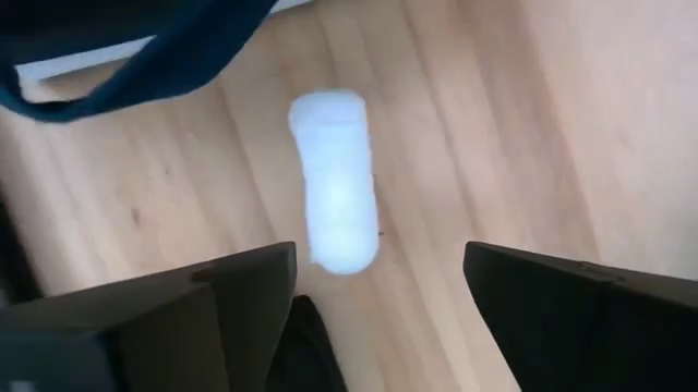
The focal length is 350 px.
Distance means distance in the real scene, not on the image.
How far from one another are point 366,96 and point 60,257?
0.172 m

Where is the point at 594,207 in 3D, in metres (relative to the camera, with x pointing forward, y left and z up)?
(0.156, -0.108, -0.004)

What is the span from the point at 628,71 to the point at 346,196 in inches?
5.21

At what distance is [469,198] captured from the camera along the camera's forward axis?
6.30 inches

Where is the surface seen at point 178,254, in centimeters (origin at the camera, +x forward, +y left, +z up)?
(17.2, 8.5, -2.7)

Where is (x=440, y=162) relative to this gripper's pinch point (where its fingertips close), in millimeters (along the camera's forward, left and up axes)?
(50, -30, 35)

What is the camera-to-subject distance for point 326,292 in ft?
0.555

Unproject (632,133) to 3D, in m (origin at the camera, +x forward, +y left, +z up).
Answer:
(0.152, -0.122, 0.029)

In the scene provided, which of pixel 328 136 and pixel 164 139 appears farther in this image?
pixel 164 139

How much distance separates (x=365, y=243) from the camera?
0.156m

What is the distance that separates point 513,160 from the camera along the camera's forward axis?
0.157m

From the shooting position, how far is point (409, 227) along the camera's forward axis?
0.535ft

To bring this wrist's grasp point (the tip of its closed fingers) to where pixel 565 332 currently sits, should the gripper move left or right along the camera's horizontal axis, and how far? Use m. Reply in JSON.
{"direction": "right", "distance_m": 0.028}

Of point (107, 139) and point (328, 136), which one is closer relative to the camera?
point (328, 136)

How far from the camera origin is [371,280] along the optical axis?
6.58 inches

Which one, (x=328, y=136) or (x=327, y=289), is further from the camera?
(x=327, y=289)

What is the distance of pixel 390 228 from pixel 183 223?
9.9 cm

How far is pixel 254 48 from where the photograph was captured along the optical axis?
0.159m

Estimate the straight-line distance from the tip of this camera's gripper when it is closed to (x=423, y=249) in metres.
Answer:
0.059

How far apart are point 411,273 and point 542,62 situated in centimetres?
11.0

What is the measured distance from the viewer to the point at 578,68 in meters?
0.151

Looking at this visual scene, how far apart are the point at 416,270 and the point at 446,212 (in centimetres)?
3.0

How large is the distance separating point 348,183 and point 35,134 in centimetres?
15.5

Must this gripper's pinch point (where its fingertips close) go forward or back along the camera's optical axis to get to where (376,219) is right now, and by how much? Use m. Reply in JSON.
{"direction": "forward", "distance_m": 0.053}

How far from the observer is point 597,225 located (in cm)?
15.7
